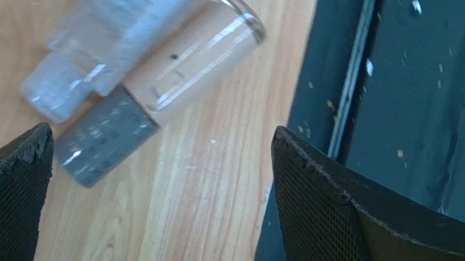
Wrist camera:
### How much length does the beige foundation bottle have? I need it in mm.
115 millimetres

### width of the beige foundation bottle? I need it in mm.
29 millimetres

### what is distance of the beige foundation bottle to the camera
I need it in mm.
231 millimetres

